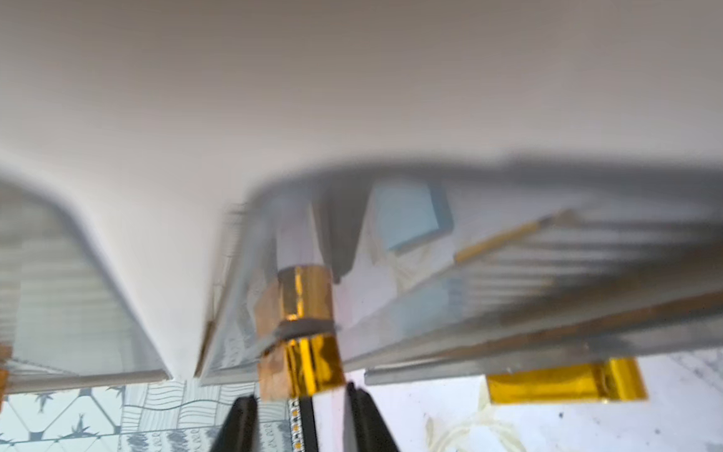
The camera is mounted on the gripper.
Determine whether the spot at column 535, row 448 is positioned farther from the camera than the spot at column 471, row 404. No.
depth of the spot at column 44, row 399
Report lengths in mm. About 577 millimeters.
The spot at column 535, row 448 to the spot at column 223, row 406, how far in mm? About 559 millimeters.
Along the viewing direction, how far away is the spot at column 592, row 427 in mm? About 194 millimeters.
